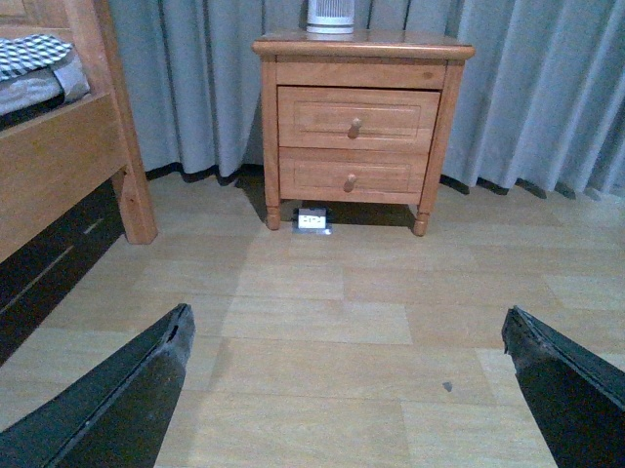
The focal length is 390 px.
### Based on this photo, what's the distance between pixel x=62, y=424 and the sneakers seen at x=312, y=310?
I can't find the sneakers in this picture.

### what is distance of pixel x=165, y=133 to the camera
126.6 centimetres

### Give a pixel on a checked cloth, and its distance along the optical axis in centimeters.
x=34, y=54, 66.5 centimetres

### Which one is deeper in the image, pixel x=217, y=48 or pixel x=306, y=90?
pixel x=217, y=48

